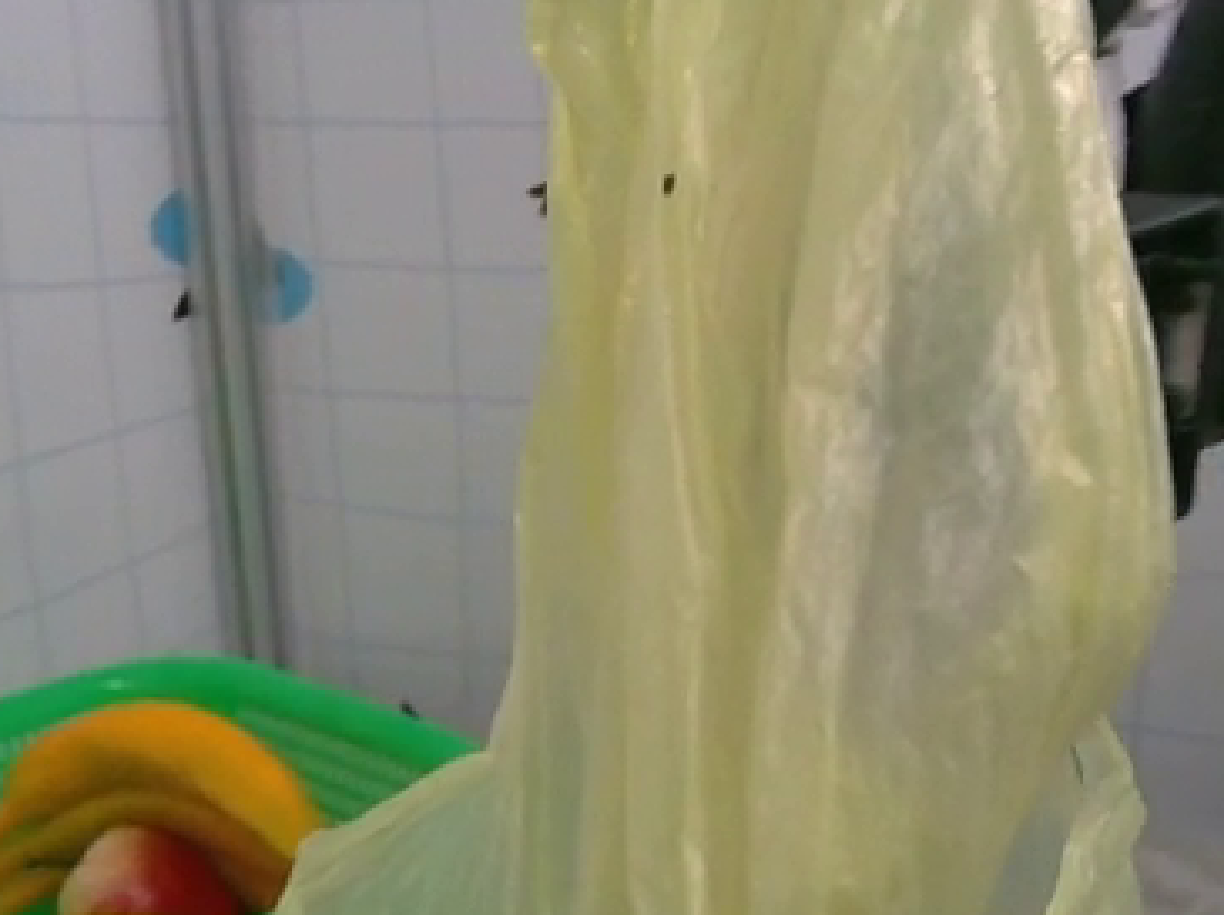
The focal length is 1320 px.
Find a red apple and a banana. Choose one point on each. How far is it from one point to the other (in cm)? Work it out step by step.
Red apple: pixel (139, 869), depth ≈ 55.9 cm
Banana: pixel (145, 762), depth ≈ 56.6 cm
Offset in the image plane ≈ 4.4 cm
Depth offset = 56.6 − 55.9 = 0.7 cm
Distance = √(offset in the image plane² + depth offset²) = √(4.4² + 0.7²) = 4.5 cm
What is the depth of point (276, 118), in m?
0.828
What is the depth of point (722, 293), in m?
0.085
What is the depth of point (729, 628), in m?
0.078
